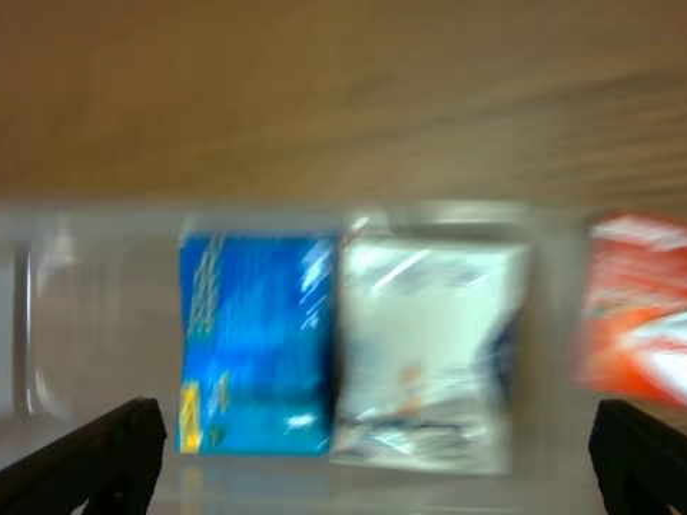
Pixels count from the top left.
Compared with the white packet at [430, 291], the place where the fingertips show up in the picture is lower.
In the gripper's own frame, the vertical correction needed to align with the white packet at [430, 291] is 36 mm down.
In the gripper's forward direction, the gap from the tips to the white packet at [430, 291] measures 122 mm.
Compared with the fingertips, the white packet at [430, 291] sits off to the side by 27 mm to the right.
